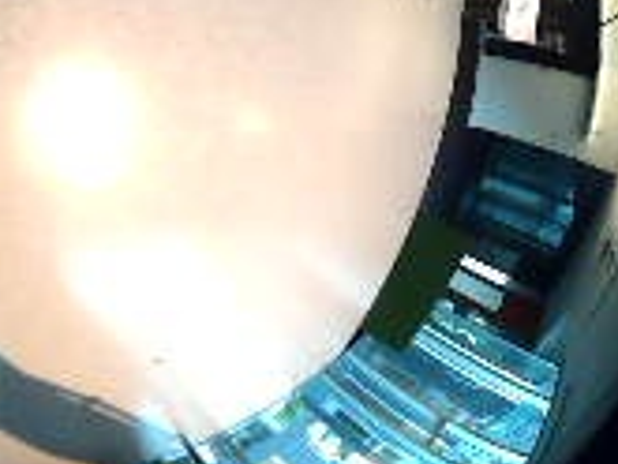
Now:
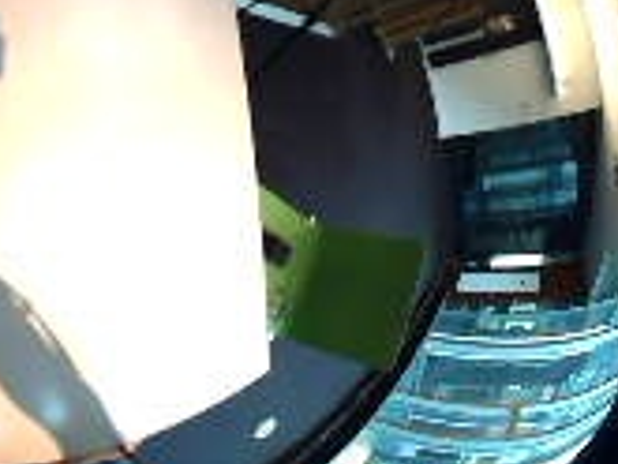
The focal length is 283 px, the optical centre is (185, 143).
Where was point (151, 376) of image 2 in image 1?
[282, 383]
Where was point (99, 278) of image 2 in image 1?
[312, 298]
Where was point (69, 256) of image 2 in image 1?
[299, 276]
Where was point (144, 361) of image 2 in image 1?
[288, 373]
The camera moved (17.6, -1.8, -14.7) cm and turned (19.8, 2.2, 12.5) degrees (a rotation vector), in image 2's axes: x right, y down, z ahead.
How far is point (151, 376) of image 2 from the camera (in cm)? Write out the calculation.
Match in image 1: (282, 383)
Lens distortion: too large to triangulate
Depth by eye ≈ 26.9 cm
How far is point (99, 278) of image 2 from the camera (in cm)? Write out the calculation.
Match in image 1: (312, 298)
Lens distortion: too large to triangulate
Depth by eye ≈ 25.6 cm
